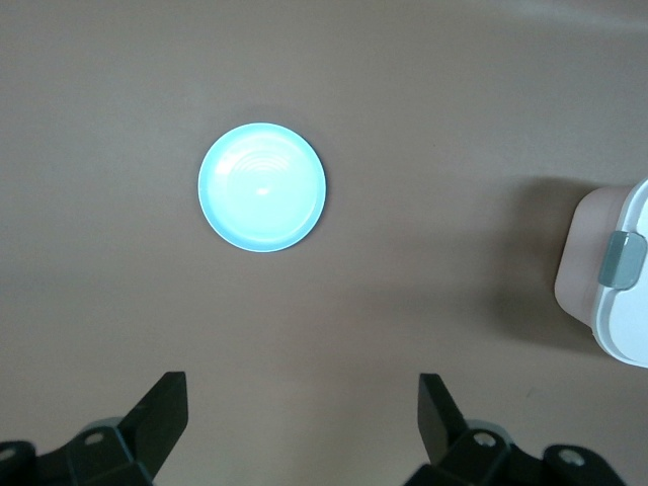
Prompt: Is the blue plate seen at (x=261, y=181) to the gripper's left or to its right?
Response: Left.

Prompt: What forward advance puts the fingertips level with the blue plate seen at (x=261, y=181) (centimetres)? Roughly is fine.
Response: 42 cm.

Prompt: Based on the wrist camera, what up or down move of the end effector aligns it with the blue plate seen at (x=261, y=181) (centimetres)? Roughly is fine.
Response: Up 12 cm.

